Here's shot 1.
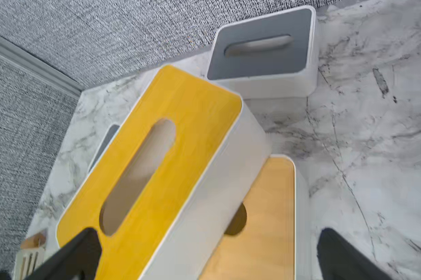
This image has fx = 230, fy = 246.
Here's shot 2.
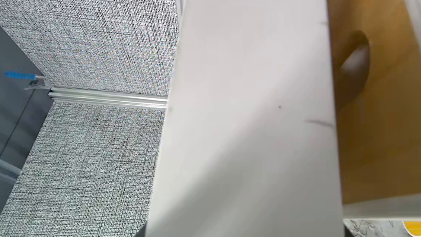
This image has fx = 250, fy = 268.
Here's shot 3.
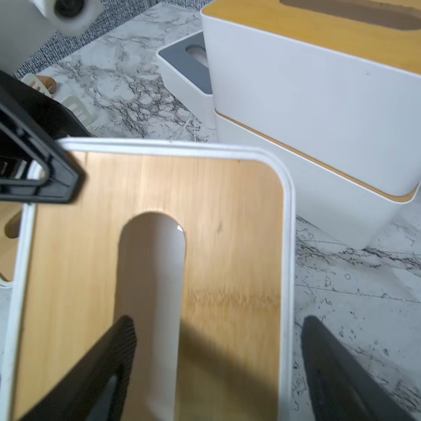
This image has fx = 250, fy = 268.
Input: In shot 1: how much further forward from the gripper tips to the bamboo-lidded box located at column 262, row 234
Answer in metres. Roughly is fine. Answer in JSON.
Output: {"result_m": 0.09}
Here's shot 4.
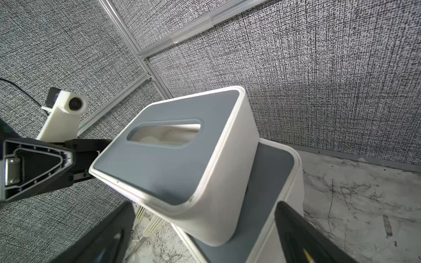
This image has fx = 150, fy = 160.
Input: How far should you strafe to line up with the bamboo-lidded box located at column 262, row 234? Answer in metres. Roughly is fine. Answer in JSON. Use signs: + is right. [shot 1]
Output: {"right_m": 0.05}
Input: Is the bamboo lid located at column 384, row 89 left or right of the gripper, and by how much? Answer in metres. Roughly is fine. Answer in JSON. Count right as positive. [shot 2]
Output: {"right_m": 0.05}
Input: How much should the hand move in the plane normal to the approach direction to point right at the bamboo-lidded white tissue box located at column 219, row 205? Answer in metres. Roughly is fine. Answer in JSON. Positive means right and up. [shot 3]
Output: {"right_m": 0.00, "up_m": 0.04}
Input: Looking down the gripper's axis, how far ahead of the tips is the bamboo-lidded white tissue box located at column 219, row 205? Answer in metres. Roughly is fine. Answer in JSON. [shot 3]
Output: {"result_m": 0.03}
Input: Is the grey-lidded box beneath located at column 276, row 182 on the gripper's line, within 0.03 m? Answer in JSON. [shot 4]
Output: {"result": false}
